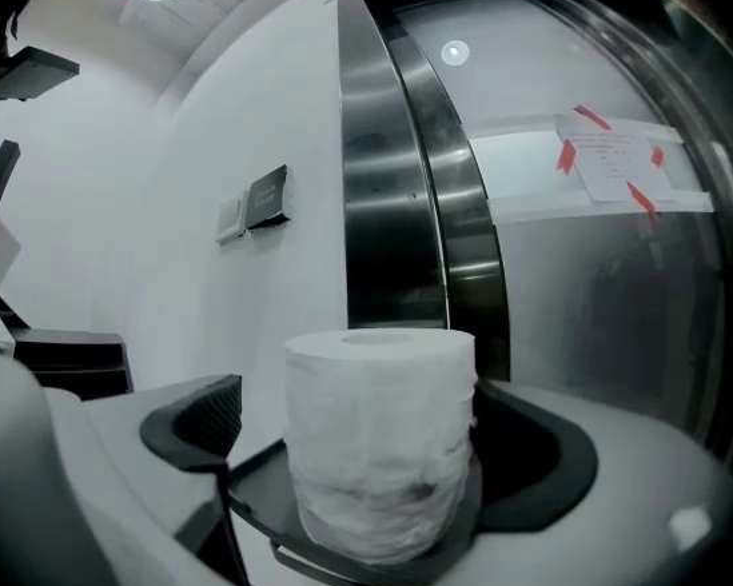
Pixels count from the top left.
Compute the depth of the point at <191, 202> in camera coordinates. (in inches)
Looks like 15.9 inches.
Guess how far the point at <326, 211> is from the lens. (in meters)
I'd estimate 0.238 meters.
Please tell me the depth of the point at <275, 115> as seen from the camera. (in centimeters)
It's about 30.8 centimeters away.
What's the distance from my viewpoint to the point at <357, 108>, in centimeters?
Somewhere near 17.3 centimeters.
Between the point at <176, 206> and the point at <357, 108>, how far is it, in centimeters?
roughly 65.5 centimeters
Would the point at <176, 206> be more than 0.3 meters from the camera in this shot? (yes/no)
yes
